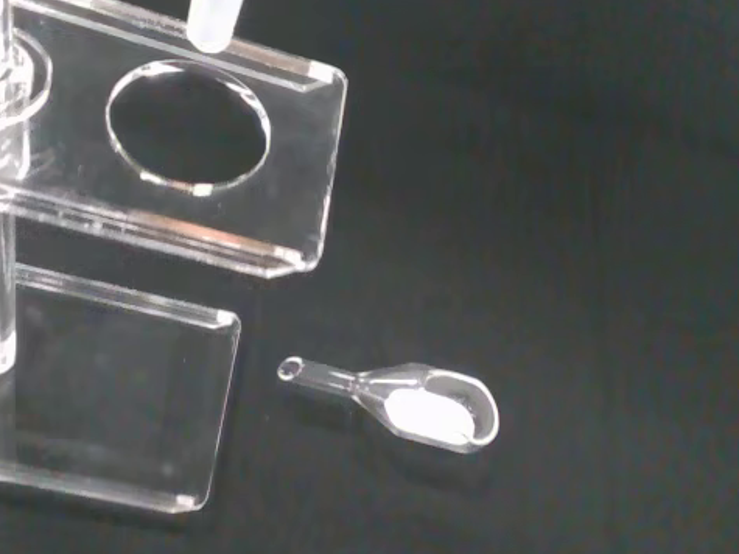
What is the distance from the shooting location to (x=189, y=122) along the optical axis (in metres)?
0.274

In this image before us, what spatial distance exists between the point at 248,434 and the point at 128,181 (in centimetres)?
19.4

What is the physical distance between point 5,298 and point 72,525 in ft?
0.314

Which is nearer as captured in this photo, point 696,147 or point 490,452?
point 490,452

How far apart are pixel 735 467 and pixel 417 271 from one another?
19.0cm

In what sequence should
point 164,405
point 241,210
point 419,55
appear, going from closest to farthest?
point 241,210 → point 164,405 → point 419,55

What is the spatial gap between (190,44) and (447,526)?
25.4 cm

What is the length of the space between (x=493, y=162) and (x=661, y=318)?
0.422 ft

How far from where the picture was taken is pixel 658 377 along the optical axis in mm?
512

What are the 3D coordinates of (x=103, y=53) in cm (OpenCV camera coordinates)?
(-7.5, -6.3, 26.5)

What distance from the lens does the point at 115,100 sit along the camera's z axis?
267mm

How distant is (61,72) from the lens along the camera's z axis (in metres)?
0.259

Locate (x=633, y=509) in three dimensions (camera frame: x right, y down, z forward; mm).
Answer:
(127, 112, 466)

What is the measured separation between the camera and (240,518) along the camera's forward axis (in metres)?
0.403

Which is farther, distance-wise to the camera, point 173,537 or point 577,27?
point 577,27

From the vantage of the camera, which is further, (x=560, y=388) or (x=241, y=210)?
(x=560, y=388)

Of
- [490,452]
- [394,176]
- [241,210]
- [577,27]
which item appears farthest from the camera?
[577,27]

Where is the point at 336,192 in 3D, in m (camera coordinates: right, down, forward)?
(-0.018, -0.046, 0.509)

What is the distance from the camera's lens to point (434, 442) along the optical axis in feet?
1.467

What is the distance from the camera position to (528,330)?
50.1 cm

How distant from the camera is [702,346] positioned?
0.533 meters

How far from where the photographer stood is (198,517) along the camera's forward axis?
0.397m

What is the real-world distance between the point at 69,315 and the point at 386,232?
0.557 feet
